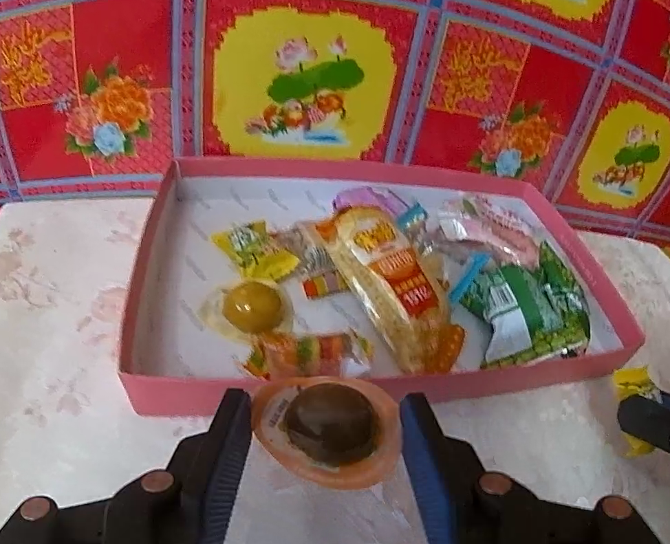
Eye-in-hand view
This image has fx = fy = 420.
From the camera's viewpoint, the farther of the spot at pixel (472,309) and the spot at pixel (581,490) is the spot at pixel (472,309).
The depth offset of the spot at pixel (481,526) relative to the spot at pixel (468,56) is -178 mm.
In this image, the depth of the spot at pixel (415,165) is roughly 301 mm.
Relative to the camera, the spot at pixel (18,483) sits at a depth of 122 mm.
